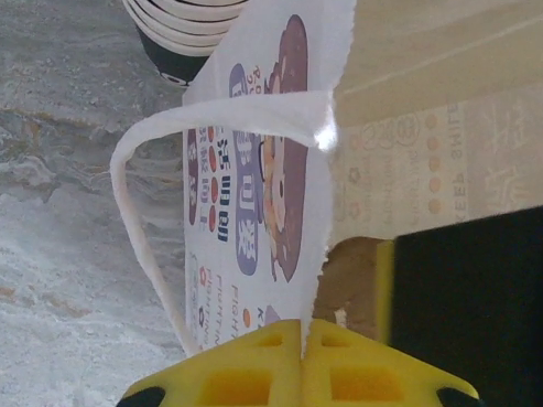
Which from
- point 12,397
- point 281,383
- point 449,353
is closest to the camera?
point 281,383

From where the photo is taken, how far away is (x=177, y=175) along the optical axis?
358mm

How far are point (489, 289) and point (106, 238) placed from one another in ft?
1.020

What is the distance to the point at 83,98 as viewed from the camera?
34.4cm

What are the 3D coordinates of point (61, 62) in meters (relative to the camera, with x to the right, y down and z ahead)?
(-0.166, -0.111, 0.343)

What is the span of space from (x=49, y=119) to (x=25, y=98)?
23mm

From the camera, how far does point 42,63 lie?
339mm

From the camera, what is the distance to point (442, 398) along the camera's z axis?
60mm

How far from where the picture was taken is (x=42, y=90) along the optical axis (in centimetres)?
33.8

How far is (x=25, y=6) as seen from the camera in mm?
340

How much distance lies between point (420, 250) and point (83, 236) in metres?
0.299

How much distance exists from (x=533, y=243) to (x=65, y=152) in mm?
338

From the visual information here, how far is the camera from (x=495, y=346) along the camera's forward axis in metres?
0.079

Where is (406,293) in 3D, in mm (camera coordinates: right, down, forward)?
(32, 21, 101)

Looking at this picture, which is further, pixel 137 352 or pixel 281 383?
pixel 137 352

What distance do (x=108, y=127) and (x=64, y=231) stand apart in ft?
0.283

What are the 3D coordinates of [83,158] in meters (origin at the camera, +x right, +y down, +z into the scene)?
(-0.146, -0.035, 0.341)

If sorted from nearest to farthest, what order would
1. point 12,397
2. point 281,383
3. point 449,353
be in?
1. point 281,383
2. point 449,353
3. point 12,397

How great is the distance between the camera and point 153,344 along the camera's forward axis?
34.3cm

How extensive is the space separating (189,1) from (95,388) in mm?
281

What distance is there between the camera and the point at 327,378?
0.223 feet

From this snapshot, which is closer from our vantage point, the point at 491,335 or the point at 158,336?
the point at 491,335

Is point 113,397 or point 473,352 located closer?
point 473,352
